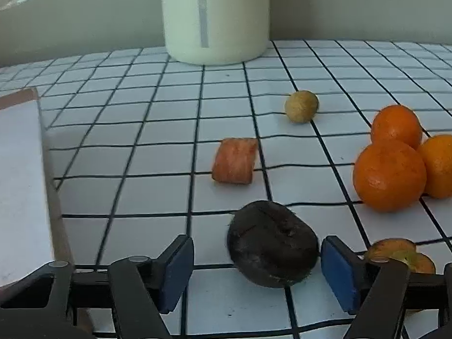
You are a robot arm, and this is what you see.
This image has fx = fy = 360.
If one sentence says the small brownish fruit at 301,106 is not left of centre and another says the small brownish fruit at 301,106 is not right of centre, which sentence is wrong, the second or the first?
The second.
Suppose a lens blur is added that grows stronger with distance from the camera. Which of the dark wrinkled fruit at 273,243 or the small brownish fruit at 301,106 would be less blurred?
The dark wrinkled fruit.
